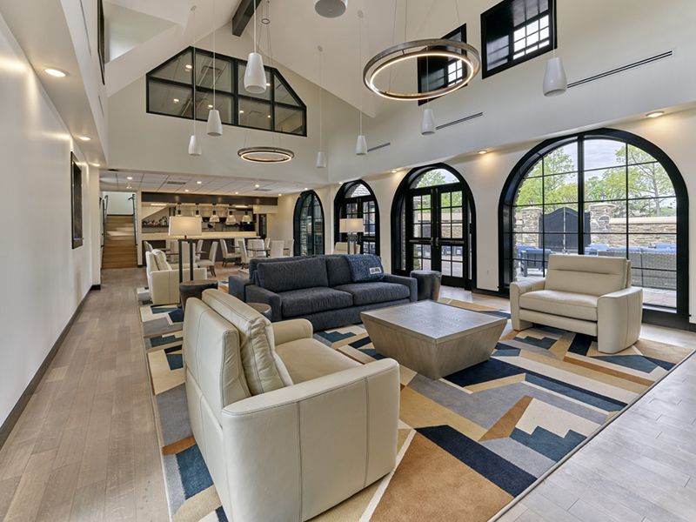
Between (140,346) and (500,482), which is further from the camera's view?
(140,346)

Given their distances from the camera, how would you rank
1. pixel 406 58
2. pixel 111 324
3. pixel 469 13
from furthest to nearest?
1. pixel 469 13
2. pixel 111 324
3. pixel 406 58

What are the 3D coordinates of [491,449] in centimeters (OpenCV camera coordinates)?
(80, 104, 200)

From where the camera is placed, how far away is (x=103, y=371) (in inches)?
125

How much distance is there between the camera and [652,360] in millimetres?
3297

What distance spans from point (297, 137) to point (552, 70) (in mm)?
7239

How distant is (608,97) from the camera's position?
15.3 feet

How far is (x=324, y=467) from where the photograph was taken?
1.48 m

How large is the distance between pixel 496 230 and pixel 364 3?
15.2ft

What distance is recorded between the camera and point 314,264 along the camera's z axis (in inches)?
194

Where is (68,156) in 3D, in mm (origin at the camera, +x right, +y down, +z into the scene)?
(-3534, -1325, 4570)

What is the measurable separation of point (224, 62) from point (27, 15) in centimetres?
710

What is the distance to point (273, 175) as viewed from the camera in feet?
30.5

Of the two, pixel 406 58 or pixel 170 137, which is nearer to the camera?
pixel 406 58

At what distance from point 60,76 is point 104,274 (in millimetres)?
8069

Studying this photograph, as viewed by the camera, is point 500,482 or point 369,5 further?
point 369,5

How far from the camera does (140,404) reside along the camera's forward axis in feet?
8.46

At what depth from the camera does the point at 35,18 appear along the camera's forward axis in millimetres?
2299

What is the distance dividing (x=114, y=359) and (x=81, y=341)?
888 millimetres

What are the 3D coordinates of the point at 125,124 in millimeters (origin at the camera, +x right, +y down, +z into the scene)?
(-4515, -2766, 7348)

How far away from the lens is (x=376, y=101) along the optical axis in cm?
821

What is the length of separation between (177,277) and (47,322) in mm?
2738

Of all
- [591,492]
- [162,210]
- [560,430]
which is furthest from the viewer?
[162,210]
